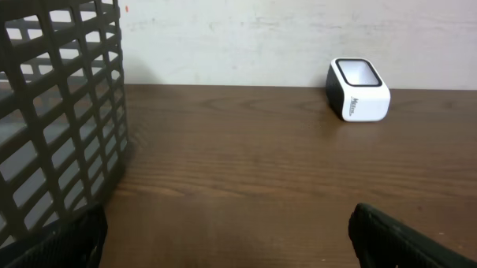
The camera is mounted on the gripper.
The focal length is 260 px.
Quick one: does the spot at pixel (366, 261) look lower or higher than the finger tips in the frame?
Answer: lower
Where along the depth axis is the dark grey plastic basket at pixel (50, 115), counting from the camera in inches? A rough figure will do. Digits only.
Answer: 7
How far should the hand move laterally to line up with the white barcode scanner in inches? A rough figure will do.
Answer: right by 9
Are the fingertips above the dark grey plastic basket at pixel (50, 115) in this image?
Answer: no
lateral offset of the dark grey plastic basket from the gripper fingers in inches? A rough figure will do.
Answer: left by 5
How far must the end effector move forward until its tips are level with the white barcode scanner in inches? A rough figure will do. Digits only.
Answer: 14
